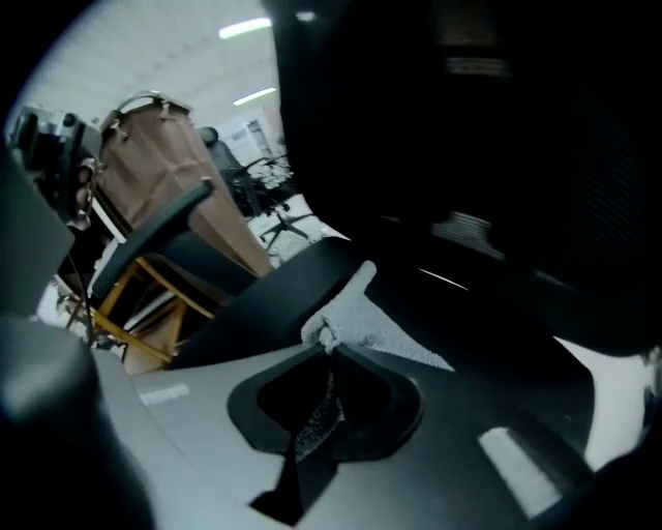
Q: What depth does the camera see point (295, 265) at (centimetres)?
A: It's 27.4cm away.
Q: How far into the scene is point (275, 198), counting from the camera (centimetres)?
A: The depth is 98.3cm.
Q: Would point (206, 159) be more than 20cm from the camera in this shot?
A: Yes
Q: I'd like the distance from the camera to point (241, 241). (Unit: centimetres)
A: Approximately 61.3cm.
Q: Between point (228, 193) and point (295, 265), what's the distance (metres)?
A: That's roughly 0.627m.
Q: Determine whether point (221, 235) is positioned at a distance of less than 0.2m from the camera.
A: No
